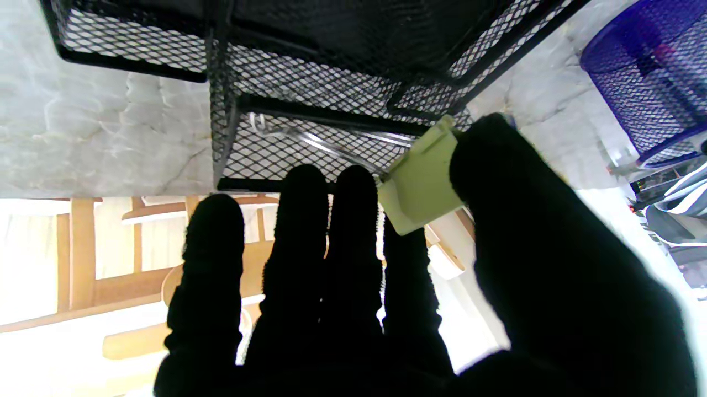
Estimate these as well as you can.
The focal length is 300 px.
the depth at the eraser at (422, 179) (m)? It's 0.111 m away.
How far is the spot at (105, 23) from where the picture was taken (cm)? About 12.9 cm from the camera.
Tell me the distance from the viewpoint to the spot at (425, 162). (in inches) The camera is 4.2 in from the spot at (425, 162).
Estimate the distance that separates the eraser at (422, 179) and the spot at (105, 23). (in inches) 5.9 in or so.
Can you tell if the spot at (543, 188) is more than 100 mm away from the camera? No.
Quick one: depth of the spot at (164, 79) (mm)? Roughly 180 mm from the viewpoint.
